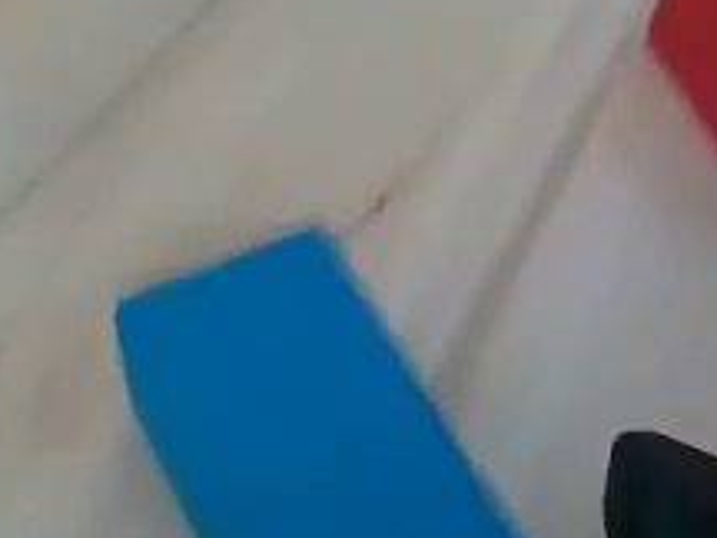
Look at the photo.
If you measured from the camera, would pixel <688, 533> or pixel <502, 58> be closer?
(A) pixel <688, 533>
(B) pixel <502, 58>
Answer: (A) pixel <688, 533>
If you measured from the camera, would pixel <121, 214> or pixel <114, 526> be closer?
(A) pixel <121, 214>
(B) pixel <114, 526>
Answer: (B) pixel <114, 526>
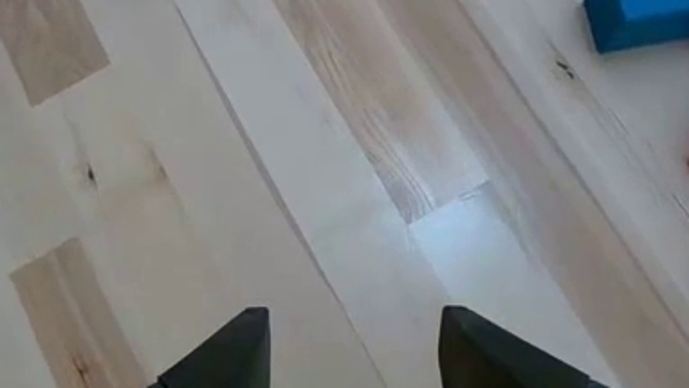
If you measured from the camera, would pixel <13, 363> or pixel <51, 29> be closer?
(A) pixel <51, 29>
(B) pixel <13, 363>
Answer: (B) pixel <13, 363>
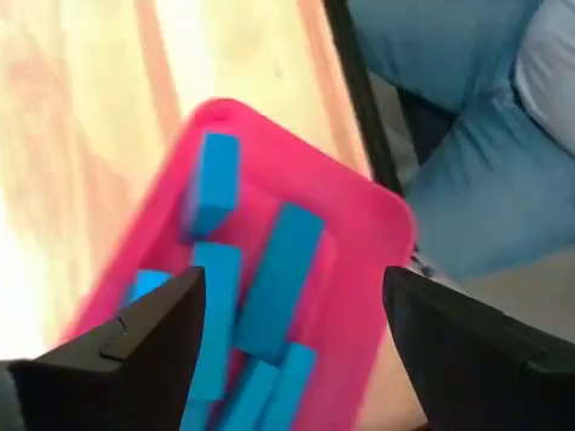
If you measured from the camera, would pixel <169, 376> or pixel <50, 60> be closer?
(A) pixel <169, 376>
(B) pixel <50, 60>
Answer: (A) pixel <169, 376>
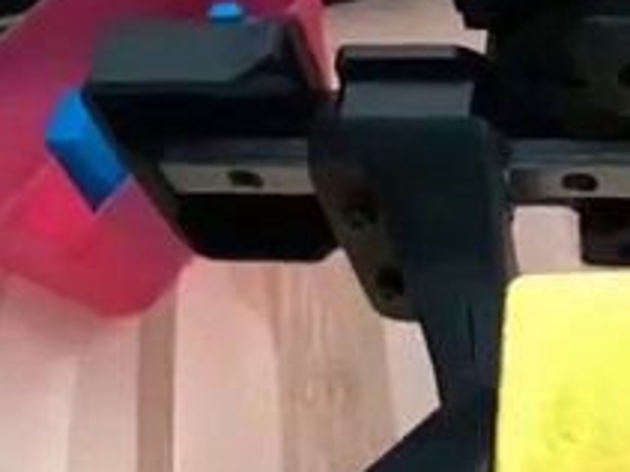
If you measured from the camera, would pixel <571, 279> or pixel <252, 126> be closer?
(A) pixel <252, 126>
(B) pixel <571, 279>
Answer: (B) pixel <571, 279>
